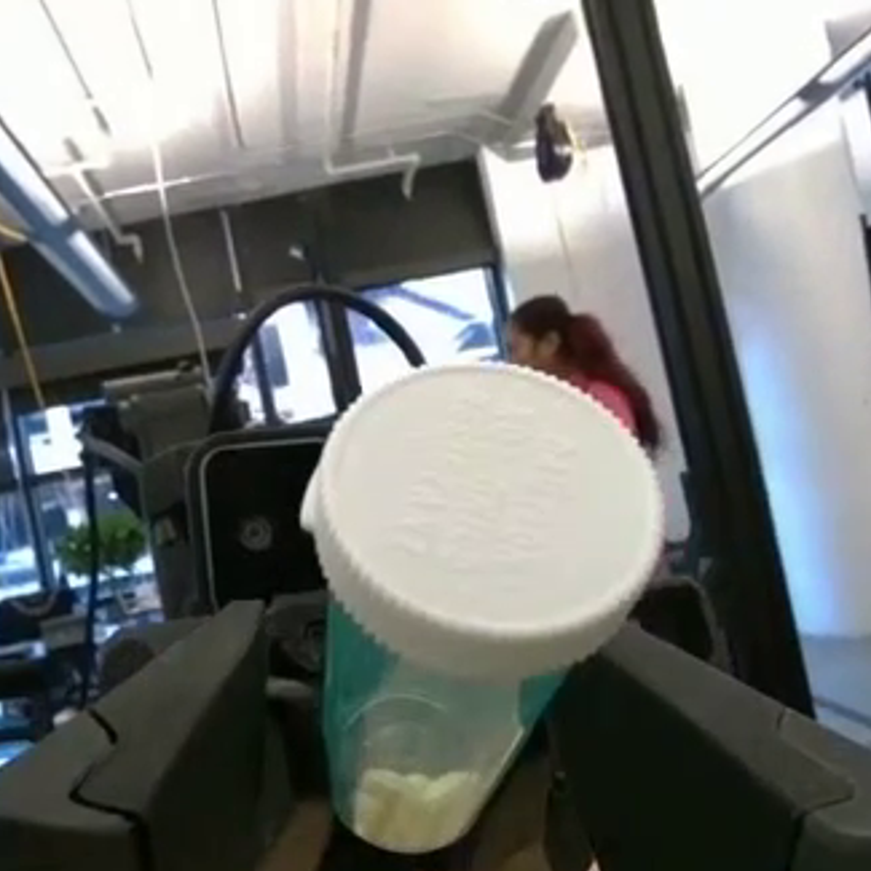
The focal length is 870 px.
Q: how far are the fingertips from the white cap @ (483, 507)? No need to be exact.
5 centimetres
